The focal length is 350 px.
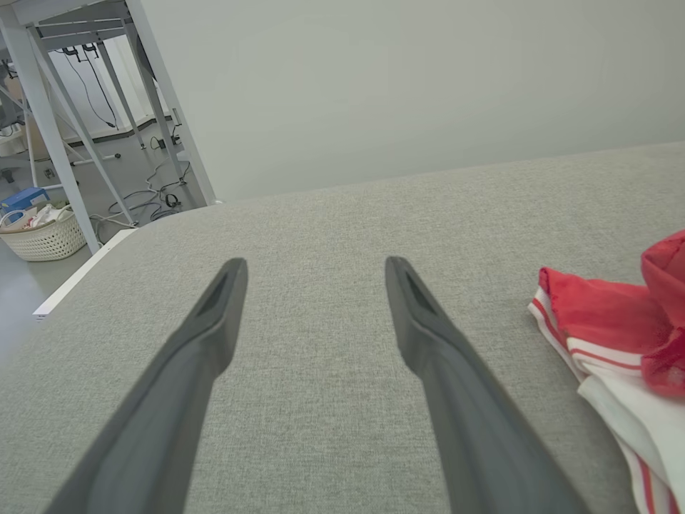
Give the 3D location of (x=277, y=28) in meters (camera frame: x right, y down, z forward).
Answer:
(-0.109, -0.391, 0.566)

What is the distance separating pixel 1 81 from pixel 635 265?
2910mm

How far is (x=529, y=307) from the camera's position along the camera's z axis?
23.8 centimetres

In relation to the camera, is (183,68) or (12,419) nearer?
(12,419)

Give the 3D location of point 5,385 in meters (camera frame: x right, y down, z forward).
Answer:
(-0.301, 0.117, 0.273)

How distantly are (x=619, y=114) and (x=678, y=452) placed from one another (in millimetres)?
653

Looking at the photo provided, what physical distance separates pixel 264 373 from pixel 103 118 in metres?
2.86

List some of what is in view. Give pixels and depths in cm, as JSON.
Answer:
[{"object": "garment", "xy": [646, 335], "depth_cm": 19.9}]

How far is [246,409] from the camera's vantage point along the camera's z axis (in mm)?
222

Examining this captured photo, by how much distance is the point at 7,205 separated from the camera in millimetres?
1259

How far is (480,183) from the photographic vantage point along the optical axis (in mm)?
409

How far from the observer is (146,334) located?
0.942 ft

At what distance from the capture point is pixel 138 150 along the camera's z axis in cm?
230.6

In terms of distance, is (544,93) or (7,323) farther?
(7,323)

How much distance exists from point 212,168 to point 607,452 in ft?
2.50

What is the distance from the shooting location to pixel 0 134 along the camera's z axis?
2.01 meters

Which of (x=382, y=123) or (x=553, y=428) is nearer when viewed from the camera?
(x=553, y=428)

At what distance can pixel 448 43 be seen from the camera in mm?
568
